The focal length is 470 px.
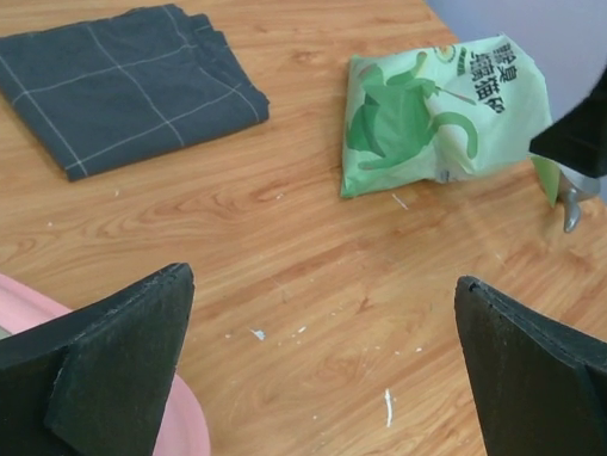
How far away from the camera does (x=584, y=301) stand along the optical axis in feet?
1.94

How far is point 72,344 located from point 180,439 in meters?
0.23

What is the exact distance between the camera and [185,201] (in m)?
0.47

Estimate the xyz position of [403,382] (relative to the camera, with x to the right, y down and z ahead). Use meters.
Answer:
(0.097, 0.149, 0.446)

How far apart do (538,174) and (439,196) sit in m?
0.22

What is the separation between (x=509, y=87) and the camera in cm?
52.0

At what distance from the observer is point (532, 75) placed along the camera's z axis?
0.51 metres

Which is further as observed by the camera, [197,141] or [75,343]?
[197,141]

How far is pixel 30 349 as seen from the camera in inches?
3.20

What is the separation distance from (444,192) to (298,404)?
1.127 ft

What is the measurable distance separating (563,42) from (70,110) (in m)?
0.75

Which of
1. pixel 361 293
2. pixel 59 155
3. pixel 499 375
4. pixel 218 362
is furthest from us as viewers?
pixel 361 293

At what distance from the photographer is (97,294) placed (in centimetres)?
39.6

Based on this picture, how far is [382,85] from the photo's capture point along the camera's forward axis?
54.0 centimetres

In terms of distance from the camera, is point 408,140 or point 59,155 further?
point 408,140

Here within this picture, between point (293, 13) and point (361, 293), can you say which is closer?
point (361, 293)

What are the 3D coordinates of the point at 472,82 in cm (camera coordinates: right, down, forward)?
(20.3, -17.4, 54.6)

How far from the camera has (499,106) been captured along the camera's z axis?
50.7 centimetres

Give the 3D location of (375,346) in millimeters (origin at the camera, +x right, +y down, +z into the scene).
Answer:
(70, 116, 456)

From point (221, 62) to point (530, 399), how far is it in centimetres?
55.6

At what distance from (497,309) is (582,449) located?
0.132 ft

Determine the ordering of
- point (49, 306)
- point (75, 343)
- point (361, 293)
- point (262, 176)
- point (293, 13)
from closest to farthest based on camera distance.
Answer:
point (75, 343)
point (49, 306)
point (361, 293)
point (262, 176)
point (293, 13)

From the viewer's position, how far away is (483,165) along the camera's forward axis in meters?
0.50
